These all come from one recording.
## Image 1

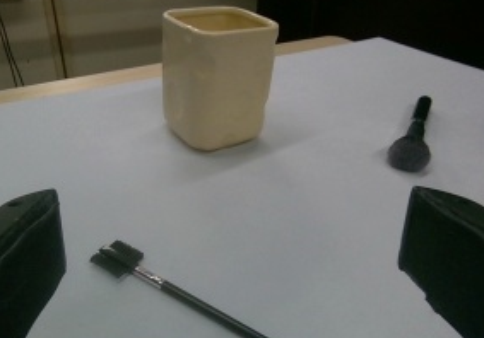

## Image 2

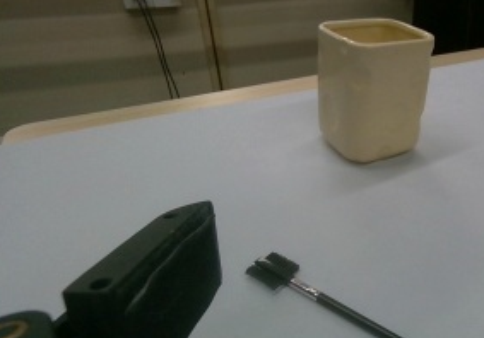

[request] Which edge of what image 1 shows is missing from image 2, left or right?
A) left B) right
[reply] B
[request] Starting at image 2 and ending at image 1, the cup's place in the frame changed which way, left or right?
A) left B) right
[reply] A
